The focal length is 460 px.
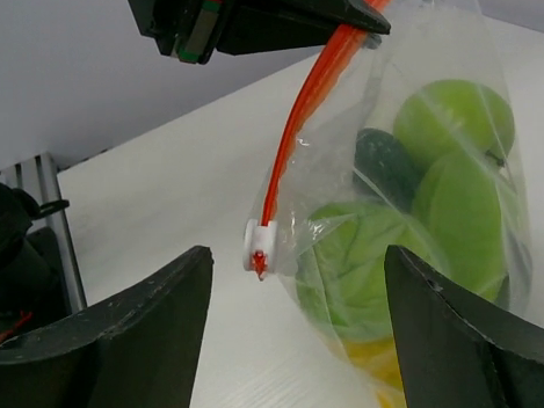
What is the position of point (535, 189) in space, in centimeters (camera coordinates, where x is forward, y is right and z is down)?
(42.4, 25.8, -1.4)

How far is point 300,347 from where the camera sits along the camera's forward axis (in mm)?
371

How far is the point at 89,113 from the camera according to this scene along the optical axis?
2.395ft

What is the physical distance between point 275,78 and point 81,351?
2.306 feet

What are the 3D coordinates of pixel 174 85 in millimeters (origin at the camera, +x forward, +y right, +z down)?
(761, -160, -197)

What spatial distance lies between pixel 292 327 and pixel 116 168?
383 mm

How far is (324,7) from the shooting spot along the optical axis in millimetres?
178

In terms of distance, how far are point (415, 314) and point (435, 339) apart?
0.016m

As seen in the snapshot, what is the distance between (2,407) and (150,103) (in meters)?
0.753

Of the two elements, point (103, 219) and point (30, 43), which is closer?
point (103, 219)

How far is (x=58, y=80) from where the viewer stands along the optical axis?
2.249 feet

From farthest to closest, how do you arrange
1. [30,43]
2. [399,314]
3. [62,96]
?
[62,96], [30,43], [399,314]

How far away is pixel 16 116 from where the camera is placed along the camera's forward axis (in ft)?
2.259

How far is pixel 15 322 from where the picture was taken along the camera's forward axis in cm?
46.2

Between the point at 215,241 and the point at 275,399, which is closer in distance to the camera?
the point at 275,399

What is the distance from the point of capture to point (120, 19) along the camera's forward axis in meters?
0.674

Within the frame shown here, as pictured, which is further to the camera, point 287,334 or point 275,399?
point 287,334

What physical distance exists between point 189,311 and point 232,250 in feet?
1.152

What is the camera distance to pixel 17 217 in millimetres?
424

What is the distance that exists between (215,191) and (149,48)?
0.994ft

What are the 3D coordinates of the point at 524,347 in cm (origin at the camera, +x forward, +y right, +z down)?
(7.0, 4.1, 2.3)

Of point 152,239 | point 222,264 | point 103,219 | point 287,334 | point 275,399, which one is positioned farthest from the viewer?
point 103,219

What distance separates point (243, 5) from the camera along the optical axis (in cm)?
17.2
